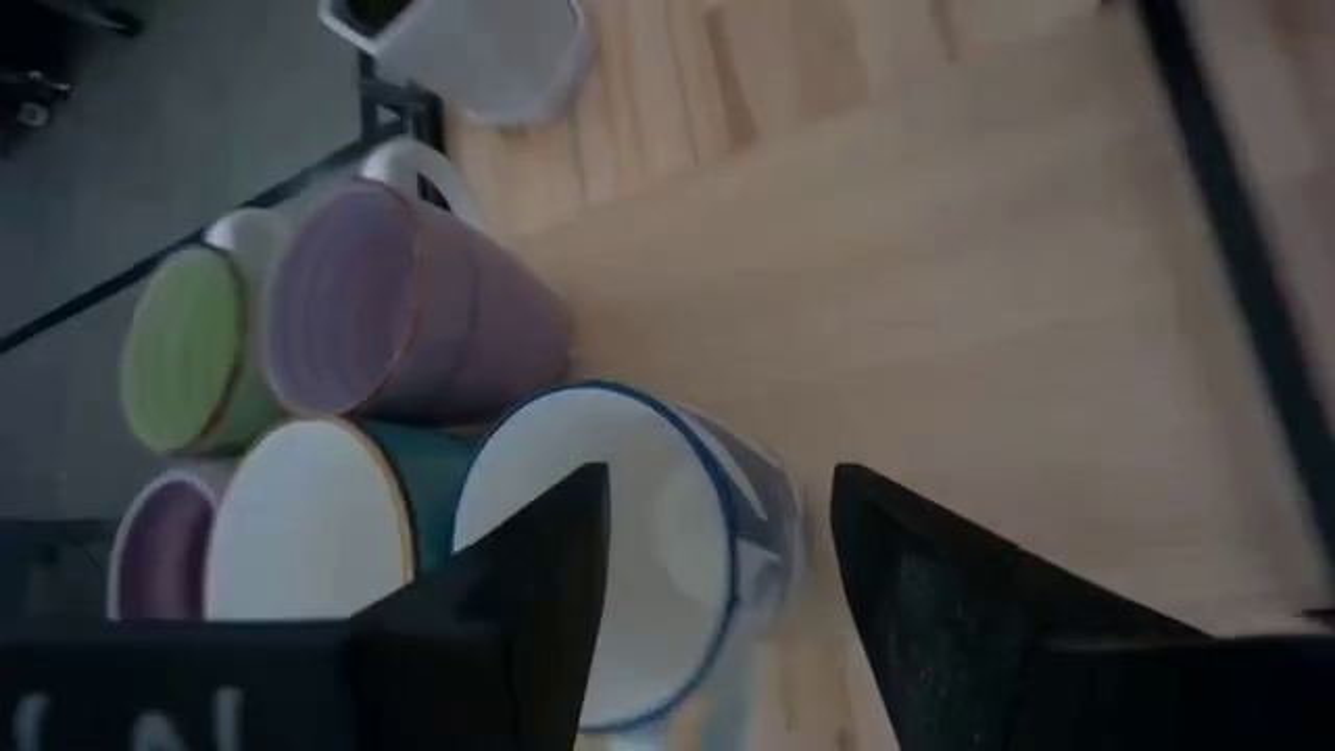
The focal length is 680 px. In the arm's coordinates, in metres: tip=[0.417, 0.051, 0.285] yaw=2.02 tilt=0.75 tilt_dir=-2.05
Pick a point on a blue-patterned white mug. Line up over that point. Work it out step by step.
Blue-patterned white mug: pixel (706, 512)
Going straight down, the gripper lands at: (907, 520)
Offset right in the image ≈ -0.023 m
Offset up in the image ≈ 0.000 m
Image right, in the arm's axes = (cos(yaw), sin(yaw)) = (cos(2.02), sin(2.02)) = (-0.434, 0.901)
Image up, in the arm's axes = (-sin(yaw), cos(yaw)) = (-0.901, -0.434)
Move = offset right · image right + offset up · image up = -0.023 · (-0.434, 0.901) + 0.000 · (-0.901, -0.434) = (0.010, -0.021) m
Goal = tip + move = (0.417, 0.051) + (0.010, -0.021) = (0.427, 0.030) m
Length of the move = √(0.010² + (-0.021)²) = 0.023 m
Lined up before moving (within 0.02 m)? 0.023 ≥ 0.02, so no
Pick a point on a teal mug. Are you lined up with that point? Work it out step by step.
Teal mug: pixel (336, 510)
Going straight down, the gripper lands at: (907, 520)
Offset right in the image ≈ -0.130 m
Offset up in the image ≈ 0.002 m
Image right, in the arm's axes = (cos(yaw), sin(yaw)) = (cos(2.02), sin(2.02)) = (-0.434, 0.901)
Image up, in the arm's axes = (-sin(yaw), cos(yaw)) = (-0.901, -0.434)
Move = offset right · image right + offset up · image up = -0.130 · (-0.434, 0.901) + 0.002 · (-0.901, -0.434) = (0.055, -0.118) m
Goal = tip + move = (0.417, 0.051) + (0.055, -0.118) = (0.472, -0.067) m
Length of the move = √(0.055² + (-0.118)²) = 0.130 m
Lined up (within 0.02 m)? 0.130 ≥ 0.02, so no
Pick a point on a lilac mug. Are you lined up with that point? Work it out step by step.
Lilac mug: pixel (414, 324)
Going straight down, the gripper lands at: (907, 520)
Offset right in the image ≈ -0.125 m
Offset up in the image ≈ 0.060 m
Image right, in the arm's axes = (cos(yaw), sin(yaw)) = (cos(2.02), sin(2.02)) = (-0.434, 0.901)
Image up, in the arm's axes = (-sin(yaw), cos(yaw)) = (-0.901, -0.434)
Move = offset right · image right + offset up · image up = -0.125 · (-0.434, 0.901) + 0.060 · (-0.901, -0.434) = (0.000, -0.139) m
Goal = tip + move = (0.417, 0.051) + (0.000, -0.139) = (0.417, -0.088) m
Length of the move = √(0.000² + (-0.139)²) = 0.139 m
Lined up (within 0.02 m)? 0.139 ≥ 0.02, so no
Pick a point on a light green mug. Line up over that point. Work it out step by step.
Light green mug: pixel (197, 397)
Going straight down, the gripper lands at: (907, 520)
Offset right in the image ≈ -0.229 m
Offset up in the image ≈ 0.045 m
Image right, in the arm's axes = (cos(yaw), sin(yaw)) = (cos(2.02), sin(2.02)) = (-0.434, 0.901)
Image up, in the arm's axes = (-sin(yaw), cos(yaw)) = (-0.901, -0.434)
Move = offset right · image right + offset up · image up = -0.229 · (-0.434, 0.901) + 0.045 · (-0.901, -0.434) = (0.059, -0.226) m
Goal = tip + move = (0.417, 0.051) + (0.059, -0.226) = (0.476, -0.175) m
Length of the move = √(0.059² + (-0.226)²) = 0.234 m
Lined up before moving (within 0.02 m)? 0.234 ≥ 0.02, so no
